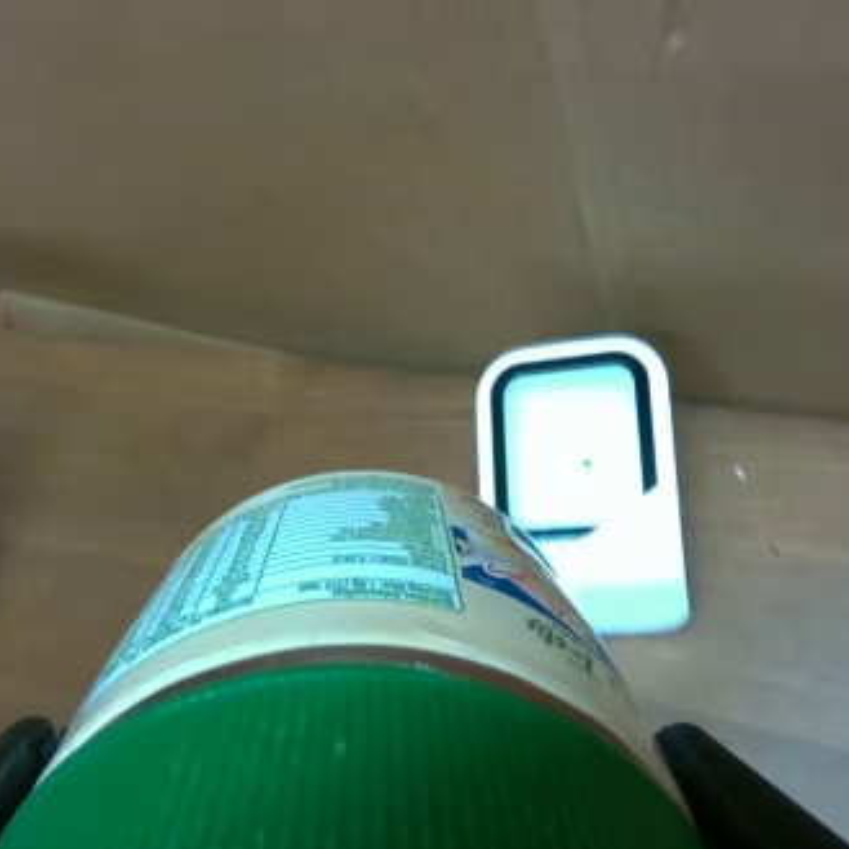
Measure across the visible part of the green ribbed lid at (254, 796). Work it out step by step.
Physical span: about 5.4 cm
Endpoints: (29, 797), (666, 795)
Apparent span = sqrt((666 - 29)^2 + (797 - 795)^2) = 637 px
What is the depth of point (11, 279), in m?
0.72
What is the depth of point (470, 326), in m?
0.48
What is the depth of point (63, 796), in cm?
6.8
